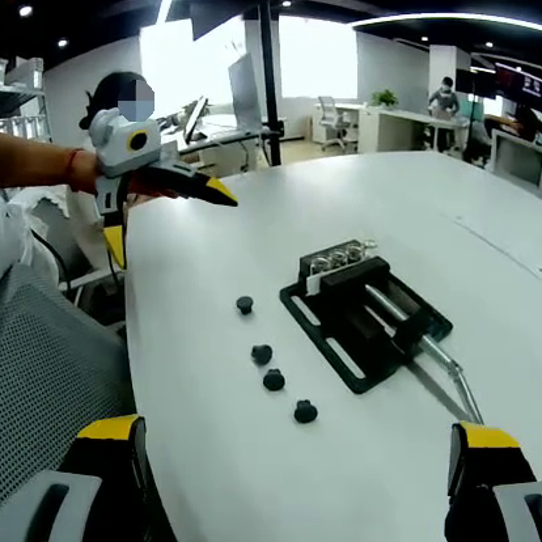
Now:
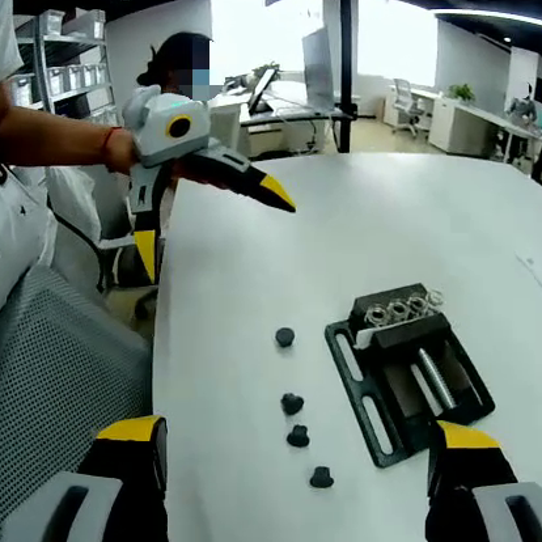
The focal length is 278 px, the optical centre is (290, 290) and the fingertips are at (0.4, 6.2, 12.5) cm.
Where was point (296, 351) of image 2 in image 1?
[257, 313]
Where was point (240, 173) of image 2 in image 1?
[188, 178]
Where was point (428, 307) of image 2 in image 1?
[365, 254]
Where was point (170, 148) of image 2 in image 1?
[130, 160]
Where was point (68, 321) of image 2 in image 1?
[48, 313]
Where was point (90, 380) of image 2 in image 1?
[71, 365]
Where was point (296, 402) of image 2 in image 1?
[265, 351]
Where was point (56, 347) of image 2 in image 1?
[39, 335]
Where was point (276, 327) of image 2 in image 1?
[236, 297]
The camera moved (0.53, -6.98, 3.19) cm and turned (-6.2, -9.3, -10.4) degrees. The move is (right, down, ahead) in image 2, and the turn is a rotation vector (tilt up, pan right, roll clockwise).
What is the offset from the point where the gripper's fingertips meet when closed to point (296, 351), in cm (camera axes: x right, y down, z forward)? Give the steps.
In image 1: (257, 313)
Lens distortion: small
Corrected for the turn = (257, 313) rotated by (6.2, 9.3, 10.4) degrees = (301, 281)
Shift in y = 281 - 351 = -70 px
Pixels from centre = 281 - 290 = -9 px
Depth = (focal length * move down - pixels from centre * move ahead) / shift = (278 * (-6.98) - (-9) * 3.19) / (-70) = (-1940.44 - (-28.71)) / (-70) = -1911.73 / (-70) = 27.3 cm
Right of the camera = (x - centre x) * depth / focal length = (296 - 290) * 27.3 / 278 = 0.6 cm
Down from the camera = (y - centre y) * depth / focal length = (351 - 290) * 27.3 / 278 = 6.0 cm
Offset = (right, down, depth) - fingertips = (0.6, 6.0, 27.3) - (0.4, 6.2, 12.5) = (0.2, -0.2, 14.8) cm
If I closed now, would that point be between the fingertips? no
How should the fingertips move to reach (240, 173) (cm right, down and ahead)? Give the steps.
In image 1: (188, 178)
Lens distortion: too large to triangulate
Depth by eye ≈ 27.3 cm
Right of the camera ≈ -5.4 cm
Down from the camera ≈ -12.5 cm
Offset = (right, down, depth) - fingertips = (-5.4, -12.5, 27.3) - (0.4, 6.2, 12.5) = (-5.8, -18.7, 14.8) cm
If I closed now, would that point be between the fingertips? no
